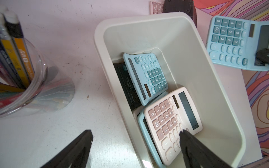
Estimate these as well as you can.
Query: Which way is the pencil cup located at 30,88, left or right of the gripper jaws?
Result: That's left.
